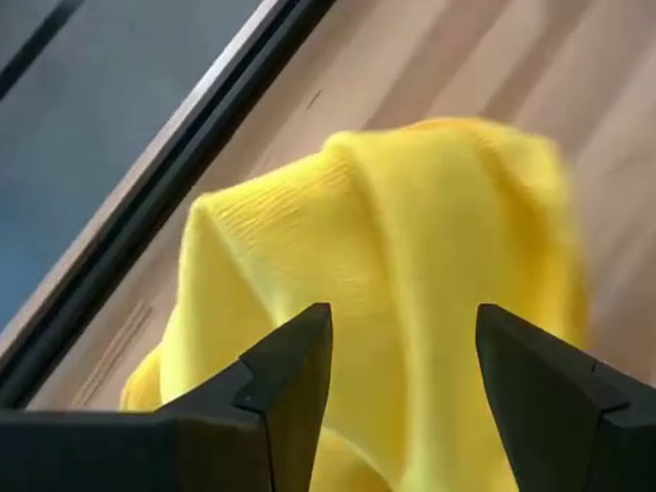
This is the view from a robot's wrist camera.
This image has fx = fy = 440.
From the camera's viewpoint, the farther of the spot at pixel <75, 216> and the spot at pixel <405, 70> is the spot at pixel <75, 216>.
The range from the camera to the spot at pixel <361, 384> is 14.9 cm.
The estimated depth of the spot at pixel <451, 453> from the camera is 14.1 cm.
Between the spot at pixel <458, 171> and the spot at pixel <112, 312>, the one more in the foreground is the spot at pixel <458, 171>.
